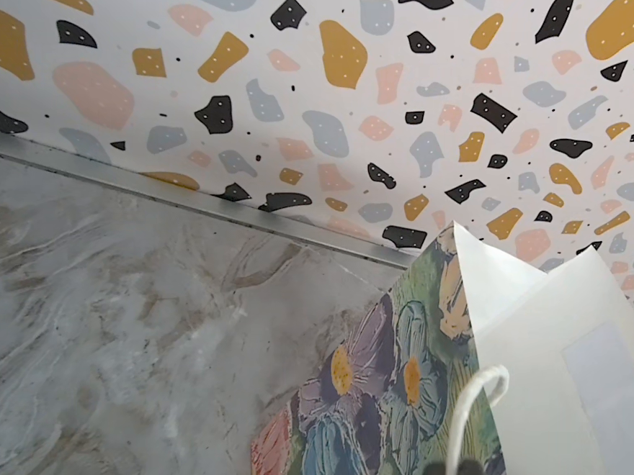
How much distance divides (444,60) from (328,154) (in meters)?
0.15

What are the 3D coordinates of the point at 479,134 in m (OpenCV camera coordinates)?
(0.172, -0.101, 0.481)

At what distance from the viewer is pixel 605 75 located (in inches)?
16.49

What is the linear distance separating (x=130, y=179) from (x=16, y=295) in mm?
134

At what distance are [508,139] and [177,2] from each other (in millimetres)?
322

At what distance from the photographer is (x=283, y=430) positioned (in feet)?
1.19

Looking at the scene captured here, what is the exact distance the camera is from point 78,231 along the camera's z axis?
458 millimetres

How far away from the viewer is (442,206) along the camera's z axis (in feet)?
1.83

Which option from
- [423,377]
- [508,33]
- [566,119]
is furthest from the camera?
[566,119]

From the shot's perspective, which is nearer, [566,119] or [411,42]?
[411,42]

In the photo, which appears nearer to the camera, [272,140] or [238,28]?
[238,28]

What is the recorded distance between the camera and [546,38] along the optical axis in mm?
397

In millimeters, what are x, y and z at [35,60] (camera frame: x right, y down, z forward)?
(-209, -132, 450)

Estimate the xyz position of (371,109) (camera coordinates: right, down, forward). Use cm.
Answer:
(5.6, -11.5, 46.5)

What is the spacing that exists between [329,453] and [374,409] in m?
0.05

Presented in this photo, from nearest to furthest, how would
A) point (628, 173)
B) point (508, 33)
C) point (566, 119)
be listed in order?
point (508, 33)
point (566, 119)
point (628, 173)

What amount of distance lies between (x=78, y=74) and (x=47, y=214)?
0.11m

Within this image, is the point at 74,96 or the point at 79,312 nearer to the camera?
the point at 79,312

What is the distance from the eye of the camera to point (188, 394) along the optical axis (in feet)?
1.34

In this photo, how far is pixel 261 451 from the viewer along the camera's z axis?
0.39 m

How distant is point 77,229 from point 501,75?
38.4cm

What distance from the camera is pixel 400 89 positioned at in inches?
17.59

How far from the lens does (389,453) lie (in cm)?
23.0
